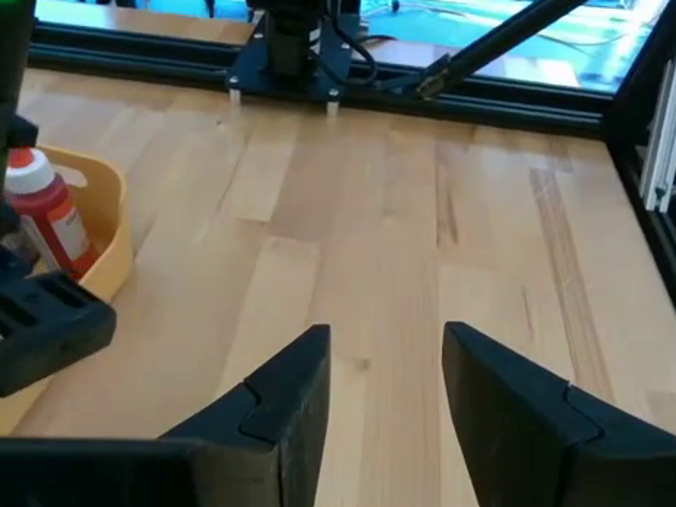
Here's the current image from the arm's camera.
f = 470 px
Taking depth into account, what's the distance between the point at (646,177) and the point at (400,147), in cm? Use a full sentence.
The vector from the point at (646,177) to the point at (400,147) has a length of 23.7 centimetres.

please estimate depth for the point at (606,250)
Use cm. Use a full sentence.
Relative to the camera, the point at (606,250) sits at a depth of 40.9 centimetres.

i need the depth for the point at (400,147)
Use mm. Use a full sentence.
The range from the camera to the point at (400,147) is 483 millimetres.

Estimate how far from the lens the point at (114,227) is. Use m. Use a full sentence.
The distance from the camera to the point at (114,227) is 0.341 metres.

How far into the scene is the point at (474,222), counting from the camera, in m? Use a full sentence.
Along the camera's viewing axis, the point at (474,222) is 0.418 metres out.

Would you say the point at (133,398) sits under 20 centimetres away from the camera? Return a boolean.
false

